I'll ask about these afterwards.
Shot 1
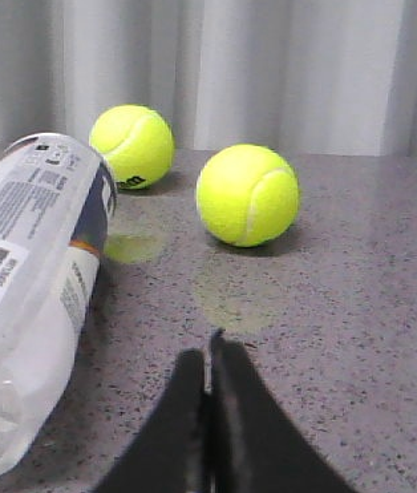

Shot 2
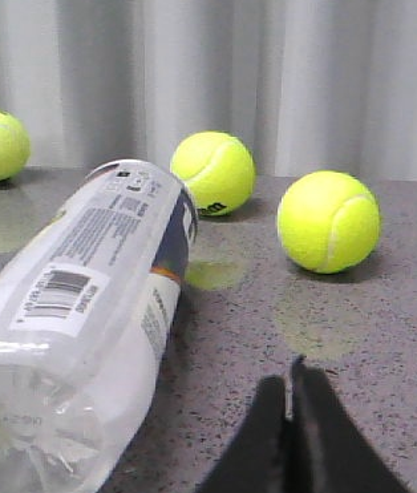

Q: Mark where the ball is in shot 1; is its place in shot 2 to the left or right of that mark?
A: right
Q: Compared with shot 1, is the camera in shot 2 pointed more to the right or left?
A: left
